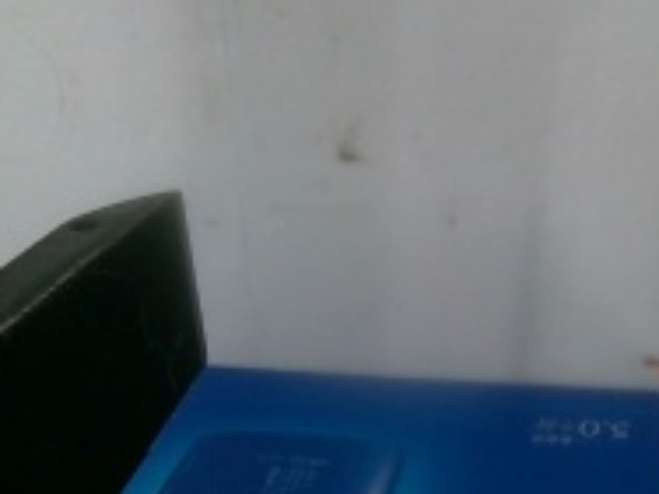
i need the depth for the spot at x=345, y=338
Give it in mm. 295 mm
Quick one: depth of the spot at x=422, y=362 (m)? 0.290 m
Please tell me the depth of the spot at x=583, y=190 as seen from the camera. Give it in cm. 25.2 cm
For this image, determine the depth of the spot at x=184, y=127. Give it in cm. 28.3 cm
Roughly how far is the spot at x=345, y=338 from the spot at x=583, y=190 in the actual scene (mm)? 105 mm
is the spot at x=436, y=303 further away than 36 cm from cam No
